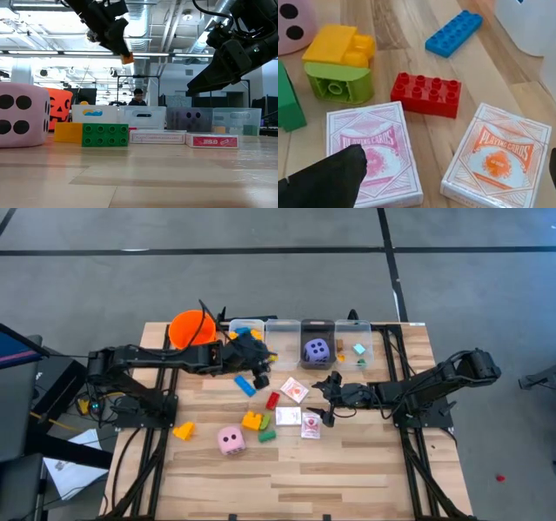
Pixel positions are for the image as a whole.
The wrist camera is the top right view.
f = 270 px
The remaining forward travel before the fingers are even with the card packs seen at (373, 163) is 8.0 centimeters.
The end-effector-frame vertical offset from the gripper line to the card packs seen at (373, 163) comes out to 5.2 centimeters down.
The lateral offset of the card packs seen at (373, 163) from the gripper fingertips is 5.6 centimeters to the left.
